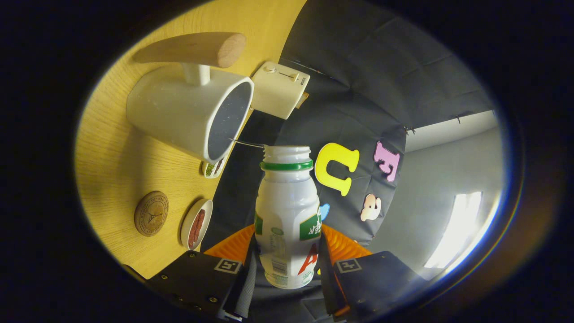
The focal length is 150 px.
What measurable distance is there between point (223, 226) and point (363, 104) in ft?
5.112

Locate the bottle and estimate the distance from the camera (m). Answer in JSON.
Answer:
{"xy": [287, 202], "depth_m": 0.095}

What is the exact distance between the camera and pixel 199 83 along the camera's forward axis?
6.6 centimetres

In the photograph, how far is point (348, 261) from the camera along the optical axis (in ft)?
0.218

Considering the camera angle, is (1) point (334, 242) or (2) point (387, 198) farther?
(2) point (387, 198)

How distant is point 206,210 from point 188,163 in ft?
0.697

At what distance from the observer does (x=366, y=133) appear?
3.636 feet

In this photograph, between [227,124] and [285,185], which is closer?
[285,185]

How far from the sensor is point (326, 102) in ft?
3.313

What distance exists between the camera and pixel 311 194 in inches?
4.08

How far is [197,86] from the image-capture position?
0.067 m

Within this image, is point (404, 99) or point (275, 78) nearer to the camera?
point (275, 78)

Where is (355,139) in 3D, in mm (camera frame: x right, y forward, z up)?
(505, 1055, 250)

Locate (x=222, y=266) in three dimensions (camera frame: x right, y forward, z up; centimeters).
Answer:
(-4.0, 5.9, -6.6)

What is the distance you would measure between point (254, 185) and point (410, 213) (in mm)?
2129

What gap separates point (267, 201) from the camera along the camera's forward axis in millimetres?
99

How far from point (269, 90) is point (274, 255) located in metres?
0.460

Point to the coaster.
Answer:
(152, 213)

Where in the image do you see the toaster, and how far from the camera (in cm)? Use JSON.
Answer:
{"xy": [278, 89], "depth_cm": 39.2}

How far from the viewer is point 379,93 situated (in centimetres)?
103.8
